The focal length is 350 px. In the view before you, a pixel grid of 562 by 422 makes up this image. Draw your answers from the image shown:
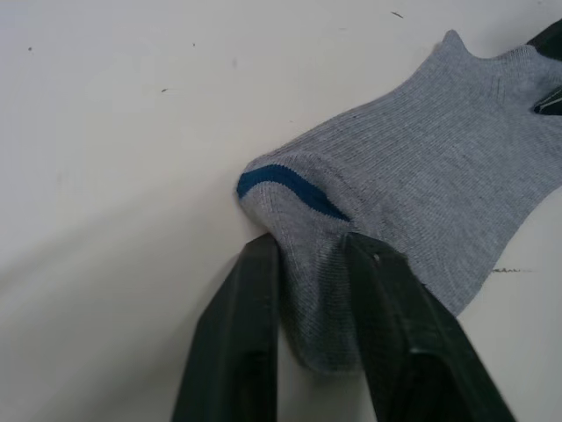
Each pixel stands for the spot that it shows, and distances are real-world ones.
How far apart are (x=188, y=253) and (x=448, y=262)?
0.077 m

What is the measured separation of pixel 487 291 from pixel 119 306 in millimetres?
110

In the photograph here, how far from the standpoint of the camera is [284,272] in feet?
0.290

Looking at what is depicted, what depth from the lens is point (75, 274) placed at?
0.089 m

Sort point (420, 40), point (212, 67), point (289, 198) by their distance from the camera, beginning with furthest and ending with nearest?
1. point (420, 40)
2. point (212, 67)
3. point (289, 198)

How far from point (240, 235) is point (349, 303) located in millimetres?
36

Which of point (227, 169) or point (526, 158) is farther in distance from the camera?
point (526, 158)

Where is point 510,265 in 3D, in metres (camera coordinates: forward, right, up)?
(0.118, 0.079, -0.019)

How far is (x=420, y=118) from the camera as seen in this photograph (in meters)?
0.137

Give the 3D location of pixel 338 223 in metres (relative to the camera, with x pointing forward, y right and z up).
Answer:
(0.101, 0.017, -0.004)

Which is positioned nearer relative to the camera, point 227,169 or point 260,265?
point 260,265

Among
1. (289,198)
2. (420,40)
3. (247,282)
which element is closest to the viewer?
(247,282)

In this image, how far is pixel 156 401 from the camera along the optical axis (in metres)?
0.080

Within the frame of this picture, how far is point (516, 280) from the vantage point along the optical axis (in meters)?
0.118

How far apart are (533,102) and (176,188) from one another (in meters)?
0.167

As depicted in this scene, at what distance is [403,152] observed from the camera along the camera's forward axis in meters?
0.123

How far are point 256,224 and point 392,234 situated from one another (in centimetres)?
4.0

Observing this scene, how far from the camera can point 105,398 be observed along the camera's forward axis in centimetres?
7.8

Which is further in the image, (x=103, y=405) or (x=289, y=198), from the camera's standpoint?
(x=289, y=198)

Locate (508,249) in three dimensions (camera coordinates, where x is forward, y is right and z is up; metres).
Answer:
(0.119, 0.079, -0.014)

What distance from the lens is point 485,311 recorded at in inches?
4.37

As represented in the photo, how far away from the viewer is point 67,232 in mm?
93
